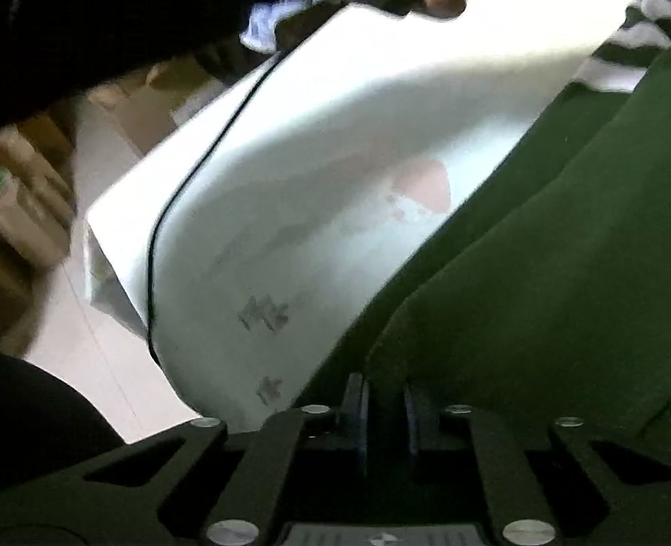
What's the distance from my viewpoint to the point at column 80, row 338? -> Estimated at 1421 millimetres.
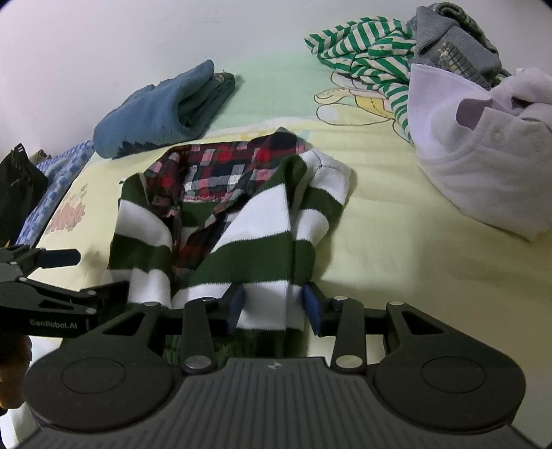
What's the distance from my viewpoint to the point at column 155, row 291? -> Estimated at 156 millimetres.
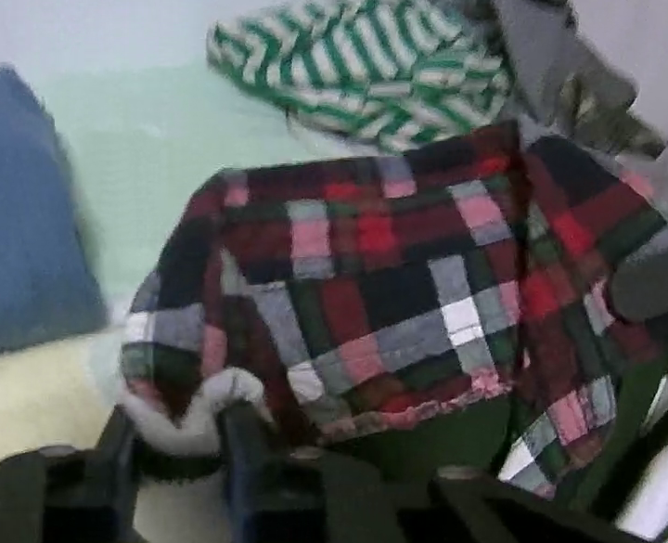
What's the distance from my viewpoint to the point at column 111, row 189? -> Estimated at 369 millimetres.
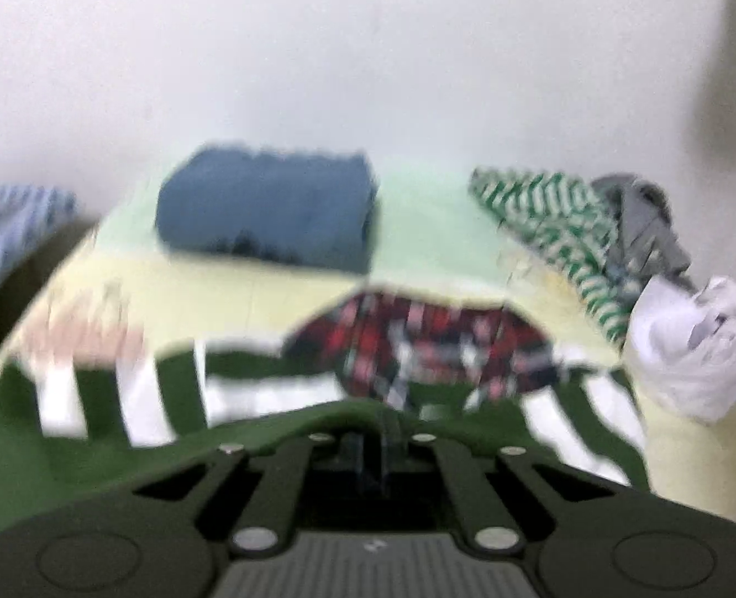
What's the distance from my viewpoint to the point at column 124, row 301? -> Estimated at 283 millimetres.
